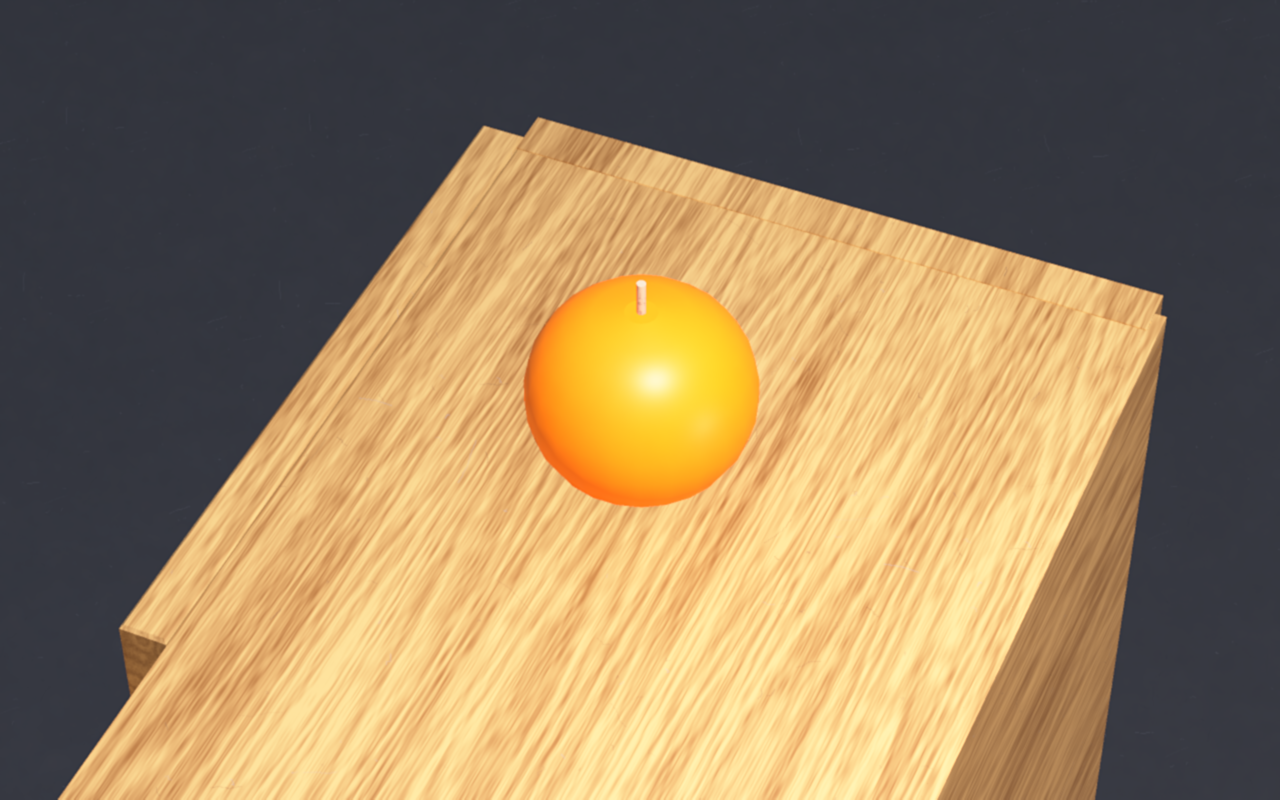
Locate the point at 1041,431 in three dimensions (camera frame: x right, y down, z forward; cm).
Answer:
(11.2, 0.9, 93.9)

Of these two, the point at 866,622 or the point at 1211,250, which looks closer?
the point at 866,622

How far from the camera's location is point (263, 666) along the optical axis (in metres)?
0.879

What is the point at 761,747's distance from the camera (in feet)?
2.819

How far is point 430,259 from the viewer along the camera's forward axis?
3.245 ft

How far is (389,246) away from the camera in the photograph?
2755 millimetres

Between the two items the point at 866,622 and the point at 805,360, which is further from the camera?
the point at 805,360

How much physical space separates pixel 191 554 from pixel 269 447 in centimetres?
4.4

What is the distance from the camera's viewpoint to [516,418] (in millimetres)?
943

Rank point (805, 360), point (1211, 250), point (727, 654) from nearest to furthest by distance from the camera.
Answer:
point (727, 654)
point (805, 360)
point (1211, 250)

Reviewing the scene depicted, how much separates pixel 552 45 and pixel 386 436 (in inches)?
79.70

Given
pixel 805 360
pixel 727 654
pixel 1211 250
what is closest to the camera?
pixel 727 654

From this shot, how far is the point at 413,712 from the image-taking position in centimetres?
86.8

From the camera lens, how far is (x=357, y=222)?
9.106ft

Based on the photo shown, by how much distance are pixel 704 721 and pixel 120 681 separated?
161.5 centimetres

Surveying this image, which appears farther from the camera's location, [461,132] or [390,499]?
[461,132]

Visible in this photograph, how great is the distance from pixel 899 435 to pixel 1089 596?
91 mm

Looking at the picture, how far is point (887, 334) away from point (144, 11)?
2.094 m

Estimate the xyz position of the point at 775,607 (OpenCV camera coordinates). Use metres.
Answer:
(0.036, 0.055, 0.893)

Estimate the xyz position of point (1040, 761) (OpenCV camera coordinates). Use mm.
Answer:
(117, 106, 991)

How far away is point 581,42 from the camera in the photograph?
294.0 centimetres

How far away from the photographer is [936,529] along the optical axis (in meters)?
0.913

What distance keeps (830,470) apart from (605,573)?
0.237 feet
